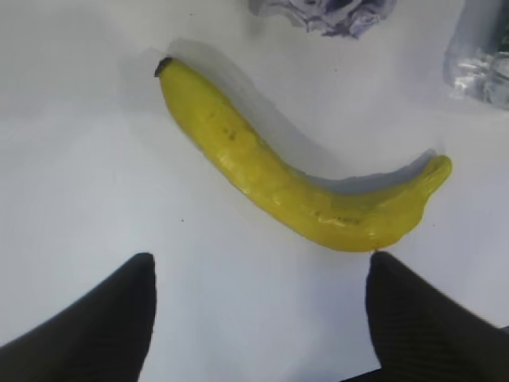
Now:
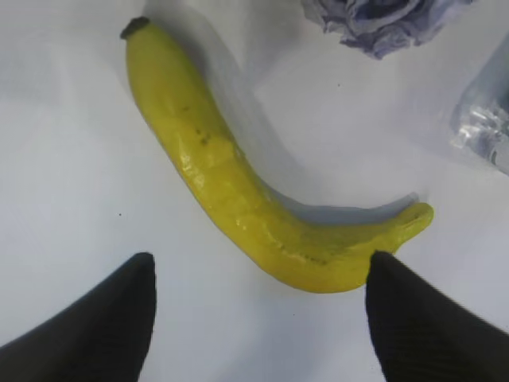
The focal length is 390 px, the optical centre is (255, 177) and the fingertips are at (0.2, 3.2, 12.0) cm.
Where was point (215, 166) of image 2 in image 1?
[244, 155]
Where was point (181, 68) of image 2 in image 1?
[202, 86]
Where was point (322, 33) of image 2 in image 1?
[306, 32]
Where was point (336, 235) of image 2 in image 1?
[366, 199]
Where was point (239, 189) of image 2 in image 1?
[268, 170]
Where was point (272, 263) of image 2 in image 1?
[312, 231]
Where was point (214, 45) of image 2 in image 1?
[225, 65]
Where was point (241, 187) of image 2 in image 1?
[269, 168]
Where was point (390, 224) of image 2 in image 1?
[414, 179]
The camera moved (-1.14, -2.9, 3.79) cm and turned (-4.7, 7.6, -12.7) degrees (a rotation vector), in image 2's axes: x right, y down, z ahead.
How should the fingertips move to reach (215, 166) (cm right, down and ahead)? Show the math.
Match in image 1: (244, 155)
Lens distortion: small
Without the rotation = (244, 155) rotated by (4.7, -7.6, 12.7) degrees = (201, 115)
Shift in y = 115 - 166 = -51 px
Pixels from centre = 115 - 177 = -62 px
Depth = (focal length × move down - pixels from centre × move ahead) / shift = (390 × (-2.9) - (-62) × 3.79) / (-51) = (-1131 - (-234.98)) / (-51) = -896.02 / (-51) = 17.6 cm
Right of the camera = (x - centre x) × depth / focal length = (215 - 255) × 17.6 / 390 = -1.8 cm
Down from the camera = (y - centre y) × depth / focal length = (166 - 177) × 17.6 / 390 = -0.5 cm
From the fingertips = (right, down, depth) - fingertips = (-1.8, -0.5, 17.6) - (0.2, 3.2, 12.0) = (-2.0, -3.7, 5.6) cm
Between the fingers? no
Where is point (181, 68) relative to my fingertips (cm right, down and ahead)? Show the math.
Match in image 1: (202, 86)
Lens distortion: small
Without the rotation = (202, 86) rotated by (4.7, -7.6, 12.7) degrees = (173, 33)
Shift in y = 33 - 68 = -35 px
Pixels from centre = 33 - 177 = -144 px
Depth = (focal length × move down - pixels from centre × move ahead) / shift = (390 × (-2.9) - (-144) × 3.79) / (-35) = (-1131 - (-545.76)) / (-35) = -585.24 / (-35) = 16.7 cm
Right of the camera = (x - centre x) × depth / focal length = (181 - 255) × 16.7 / 390 = -3.2 cm
Down from the camera = (y - centre y) × depth / focal length = (68 - 177) × 16.7 / 390 = -4.7 cm
From the fingertips = (right, down, depth) - fingertips = (-3.2, -4.7, 16.7) - (0.2, 3.2, 12.0) = (-3.4, -7.9, 4.7) cm
Between the fingers? no
